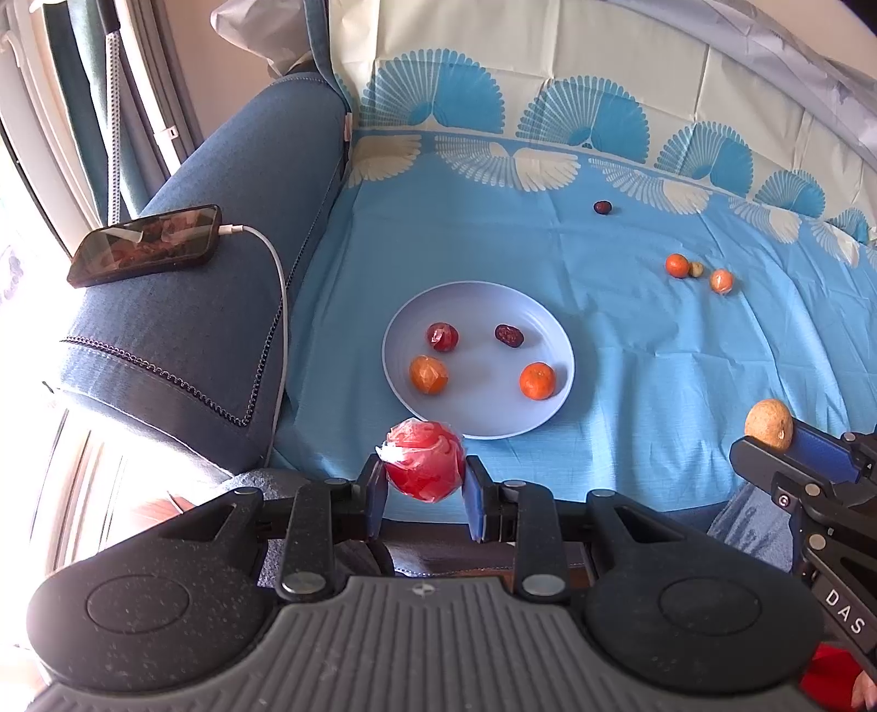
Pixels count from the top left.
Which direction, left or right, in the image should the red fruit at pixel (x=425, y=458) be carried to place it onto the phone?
Left.

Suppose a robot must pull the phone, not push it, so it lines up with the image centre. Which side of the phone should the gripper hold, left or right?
Right.

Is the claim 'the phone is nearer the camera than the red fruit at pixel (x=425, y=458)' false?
Yes.

